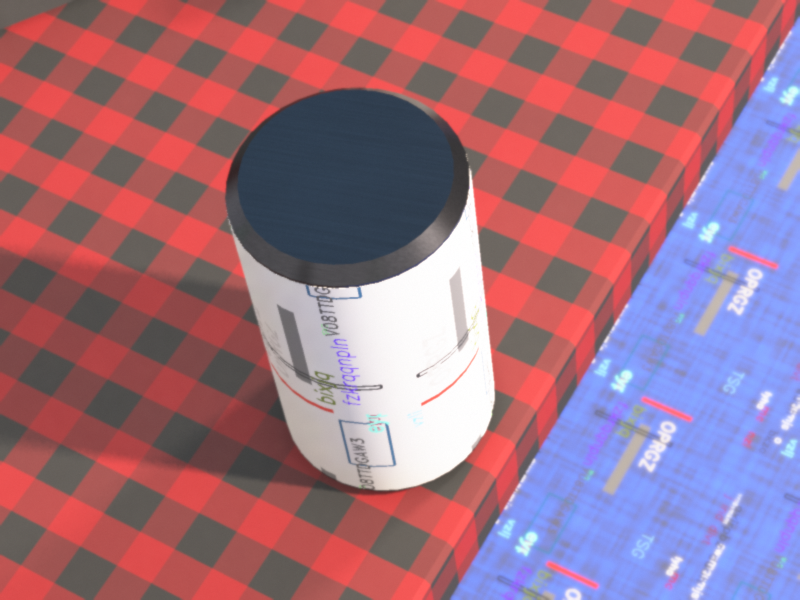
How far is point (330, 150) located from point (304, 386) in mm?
74

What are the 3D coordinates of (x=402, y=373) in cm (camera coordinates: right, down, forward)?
(0.1, 2.0, 55.2)

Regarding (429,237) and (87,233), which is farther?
(87,233)

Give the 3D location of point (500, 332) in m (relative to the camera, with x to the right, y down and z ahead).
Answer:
(0.032, 0.010, 0.639)

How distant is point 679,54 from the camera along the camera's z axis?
0.695 m

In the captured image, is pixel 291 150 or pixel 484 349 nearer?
pixel 291 150

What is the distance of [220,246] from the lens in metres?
0.669

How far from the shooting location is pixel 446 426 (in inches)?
23.10

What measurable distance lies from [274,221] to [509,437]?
0.440 feet

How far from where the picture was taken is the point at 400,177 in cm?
52.5

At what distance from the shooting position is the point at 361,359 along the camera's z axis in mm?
542

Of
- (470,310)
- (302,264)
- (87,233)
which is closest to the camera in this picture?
(302,264)

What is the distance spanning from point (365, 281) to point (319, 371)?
5.0cm

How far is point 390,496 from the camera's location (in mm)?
611

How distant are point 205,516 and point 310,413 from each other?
59 mm

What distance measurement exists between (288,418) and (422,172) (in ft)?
0.374

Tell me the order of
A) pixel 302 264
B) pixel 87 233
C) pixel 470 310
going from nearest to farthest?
1. pixel 302 264
2. pixel 470 310
3. pixel 87 233

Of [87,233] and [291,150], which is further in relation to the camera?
[87,233]

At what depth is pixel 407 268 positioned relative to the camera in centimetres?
51.3

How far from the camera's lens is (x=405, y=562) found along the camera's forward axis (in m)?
0.598

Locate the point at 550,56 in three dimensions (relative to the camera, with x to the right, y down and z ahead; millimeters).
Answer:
(53, -86, 700)

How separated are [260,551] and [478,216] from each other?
0.457 ft

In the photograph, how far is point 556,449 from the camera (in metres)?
1.504
